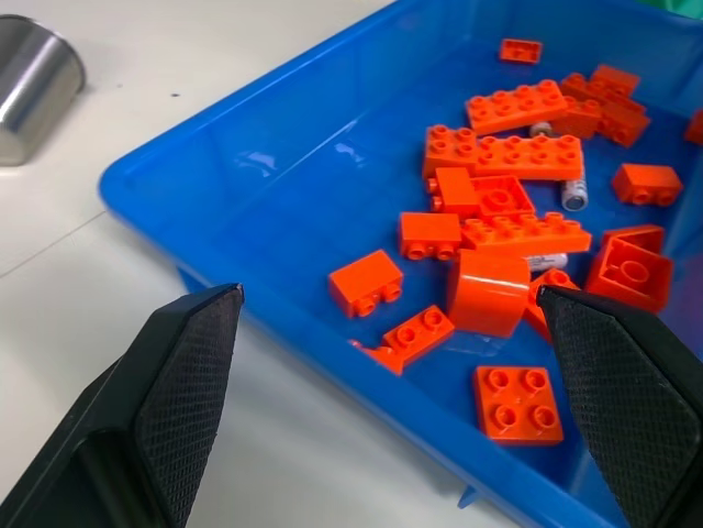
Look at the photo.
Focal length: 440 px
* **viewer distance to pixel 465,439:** 117 millimetres
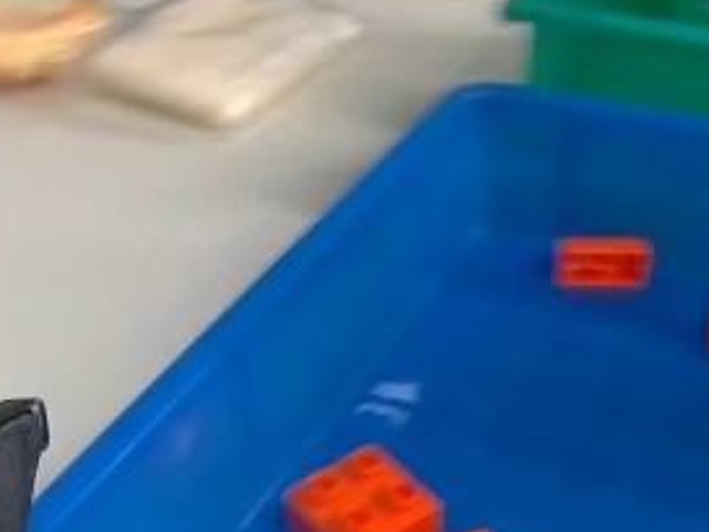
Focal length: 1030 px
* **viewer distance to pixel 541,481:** 295 millimetres
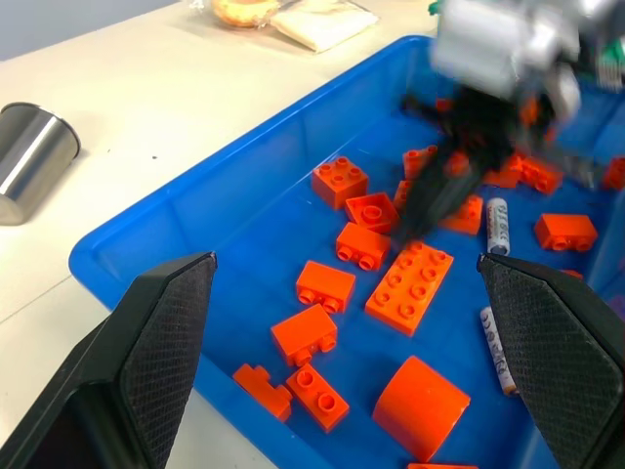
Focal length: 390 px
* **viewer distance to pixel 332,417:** 172 millimetres
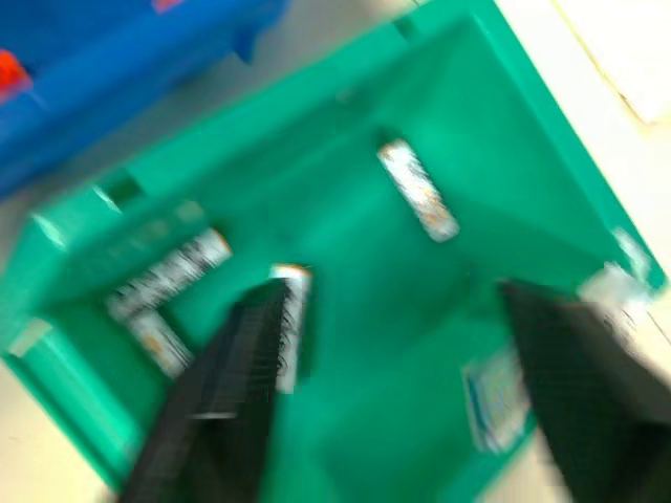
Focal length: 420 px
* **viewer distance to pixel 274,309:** 83 millimetres
